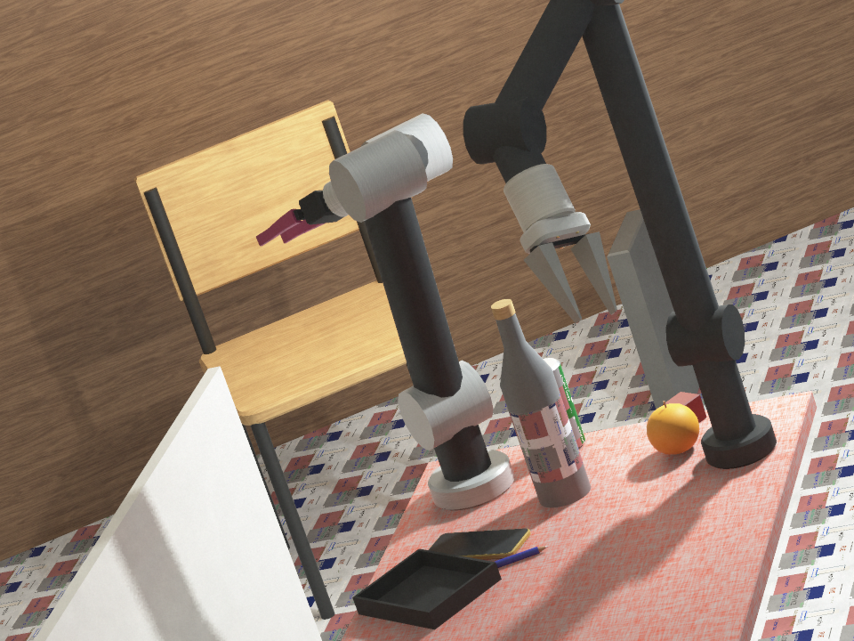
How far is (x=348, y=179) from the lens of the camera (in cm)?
467.5

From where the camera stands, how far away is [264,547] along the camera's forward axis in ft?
16.822

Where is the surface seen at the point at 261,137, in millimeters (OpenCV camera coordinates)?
(-325, -360, 6773)

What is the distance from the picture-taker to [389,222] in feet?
15.450

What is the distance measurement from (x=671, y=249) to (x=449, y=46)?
282.9 cm

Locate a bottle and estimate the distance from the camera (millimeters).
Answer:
(539, 416), 4739 millimeters

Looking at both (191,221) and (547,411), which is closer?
(547,411)

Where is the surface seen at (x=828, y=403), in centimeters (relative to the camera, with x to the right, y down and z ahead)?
(80.0, 16.6, 684.4)

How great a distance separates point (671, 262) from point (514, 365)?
0.270 metres

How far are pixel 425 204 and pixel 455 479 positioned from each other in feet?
8.626

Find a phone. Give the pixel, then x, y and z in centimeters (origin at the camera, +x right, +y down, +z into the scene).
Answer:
(482, 543), at (7.7, 30.7, 474.2)

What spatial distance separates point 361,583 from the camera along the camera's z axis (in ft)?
22.200

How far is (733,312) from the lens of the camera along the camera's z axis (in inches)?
184.61

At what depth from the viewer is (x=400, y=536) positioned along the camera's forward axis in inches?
191.67

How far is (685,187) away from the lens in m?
7.630

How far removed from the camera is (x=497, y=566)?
4.670 metres

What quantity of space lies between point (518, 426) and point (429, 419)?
0.454ft

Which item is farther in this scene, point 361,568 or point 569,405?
point 361,568

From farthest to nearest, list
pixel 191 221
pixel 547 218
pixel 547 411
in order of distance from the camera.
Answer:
1. pixel 191 221
2. pixel 547 411
3. pixel 547 218
